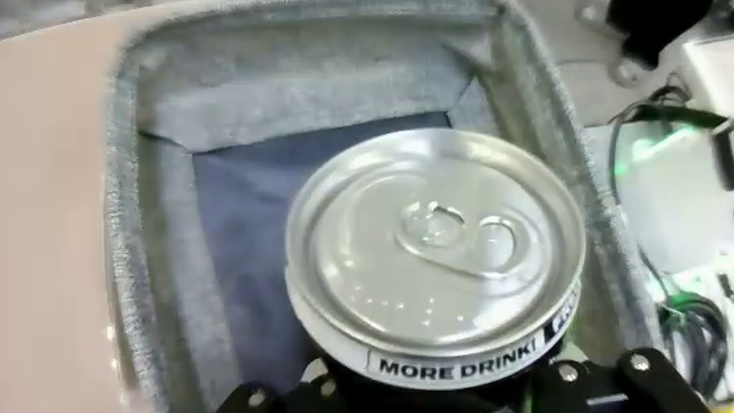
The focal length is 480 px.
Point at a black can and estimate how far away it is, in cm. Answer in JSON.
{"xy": [435, 256], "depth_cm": 9.9}
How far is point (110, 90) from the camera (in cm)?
17.7
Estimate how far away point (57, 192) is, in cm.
23.2
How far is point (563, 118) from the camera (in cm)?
24.8
